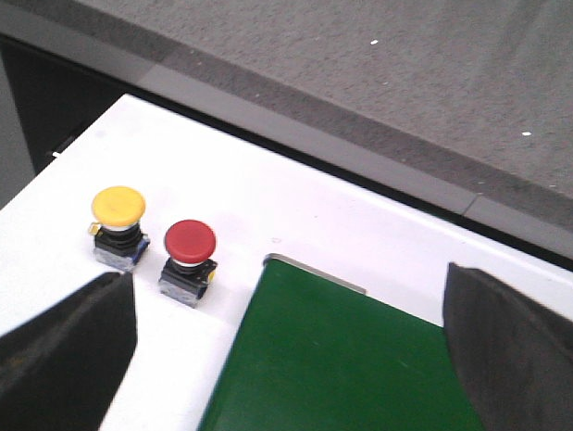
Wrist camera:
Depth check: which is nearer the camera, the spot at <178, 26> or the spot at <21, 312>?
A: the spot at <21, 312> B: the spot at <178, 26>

A

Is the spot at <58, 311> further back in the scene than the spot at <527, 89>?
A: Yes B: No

B

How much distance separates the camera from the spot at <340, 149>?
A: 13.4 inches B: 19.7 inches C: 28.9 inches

B

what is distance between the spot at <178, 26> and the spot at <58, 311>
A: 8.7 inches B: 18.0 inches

B

